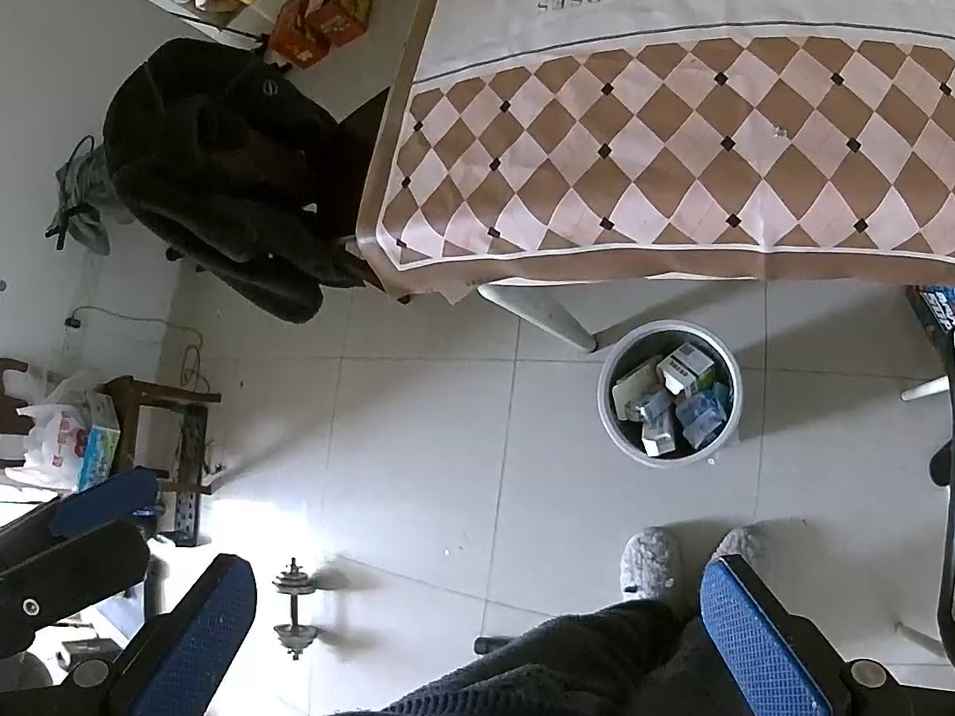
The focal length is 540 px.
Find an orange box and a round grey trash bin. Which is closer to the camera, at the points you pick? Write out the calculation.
Orange box: pixel (339, 10), depth ≈ 172.6 cm
Round grey trash bin: pixel (656, 338), depth ≈ 90.3 cm
Compare the depths: 90.3 < 172.6
Answer: round grey trash bin
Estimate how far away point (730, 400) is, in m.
0.835
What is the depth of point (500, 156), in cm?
51.6
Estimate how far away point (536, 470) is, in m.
1.227
